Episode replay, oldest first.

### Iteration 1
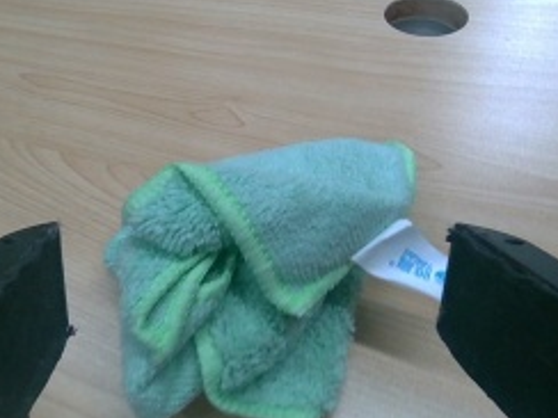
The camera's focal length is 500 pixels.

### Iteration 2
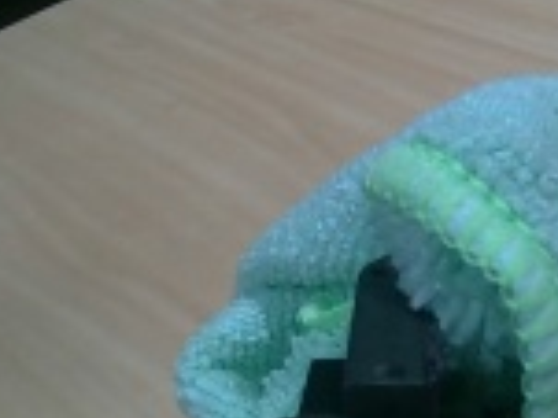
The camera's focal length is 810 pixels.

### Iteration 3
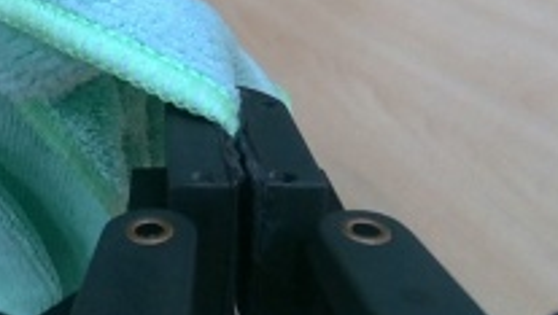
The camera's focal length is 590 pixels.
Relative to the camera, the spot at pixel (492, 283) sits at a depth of 25cm.
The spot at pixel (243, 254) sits 8cm from the camera.
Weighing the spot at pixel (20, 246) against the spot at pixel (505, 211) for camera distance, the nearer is the spot at pixel (20, 246).
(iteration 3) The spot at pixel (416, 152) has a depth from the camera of 29cm.
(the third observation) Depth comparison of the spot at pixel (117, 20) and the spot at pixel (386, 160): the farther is the spot at pixel (386, 160).
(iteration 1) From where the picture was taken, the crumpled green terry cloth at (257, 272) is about 15cm away.
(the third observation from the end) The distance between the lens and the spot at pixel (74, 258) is 21cm.
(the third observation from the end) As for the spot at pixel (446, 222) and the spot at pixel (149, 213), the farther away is the spot at pixel (446, 222).
